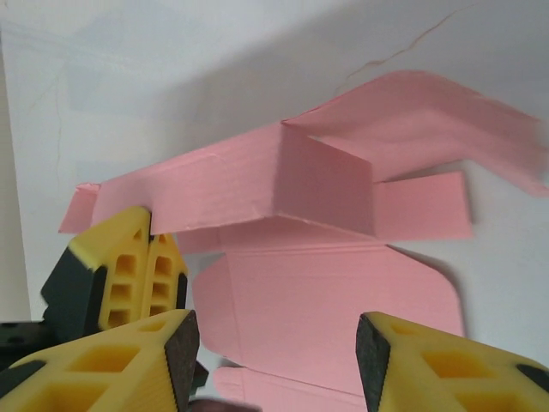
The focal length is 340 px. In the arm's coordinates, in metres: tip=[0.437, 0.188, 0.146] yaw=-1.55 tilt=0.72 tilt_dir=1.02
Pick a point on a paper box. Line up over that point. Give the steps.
Paper box: at (317, 292)
Where the gripper would land: (408, 245)
Offset right in the image ≈ -0.061 m
Offset up in the image ≈ -0.043 m
Image right, in the arm's axes = (cos(yaw), sin(yaw)) = (cos(-1.55), sin(-1.55)) = (0.021, -1.000)
Image up, in the arm's axes = (-sin(yaw), cos(yaw)) = (1.000, 0.021)
Move = offset right × image right + offset up × image up = -0.061 × (0.021, -1.000) + (-0.043) × (1.000, 0.021) = (-0.044, 0.060) m
Goal = tip + move = (0.437, 0.188) + (-0.044, 0.060) = (0.393, 0.248) m
Distance to move = √((-0.044)² + 0.060²) = 0.074 m
Lined up before the move (within 0.02 m)? 0.074 ≥ 0.02, so no
